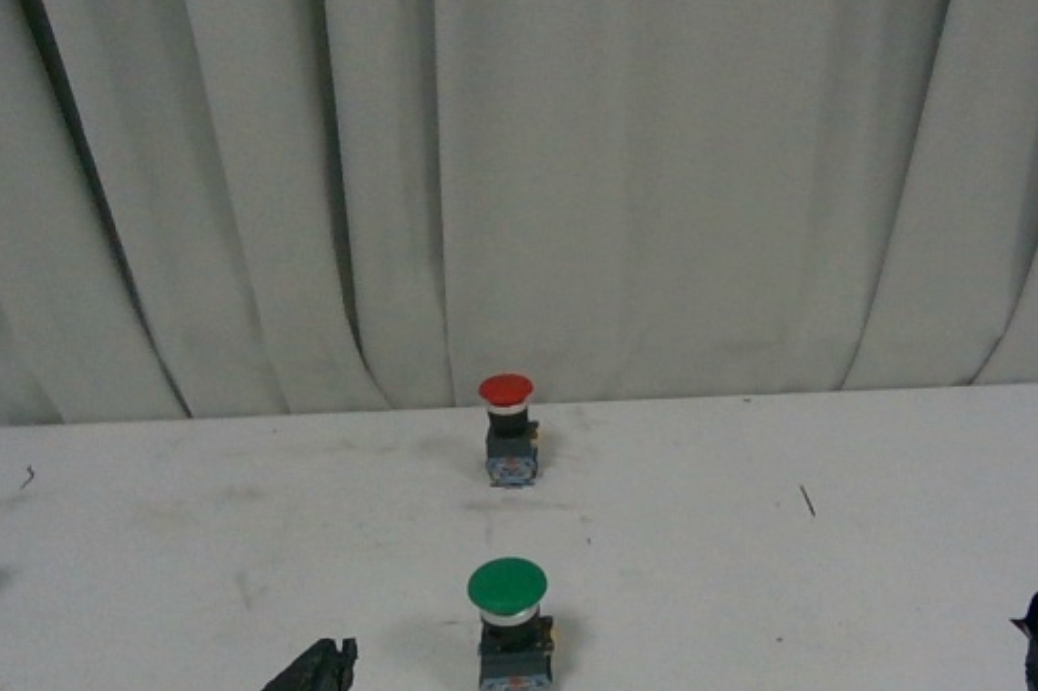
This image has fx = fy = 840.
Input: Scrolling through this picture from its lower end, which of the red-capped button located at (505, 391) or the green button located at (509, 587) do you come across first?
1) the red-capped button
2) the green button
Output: 2)
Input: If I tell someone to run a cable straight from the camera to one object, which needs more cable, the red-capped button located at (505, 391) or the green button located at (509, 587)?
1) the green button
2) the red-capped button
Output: 2)
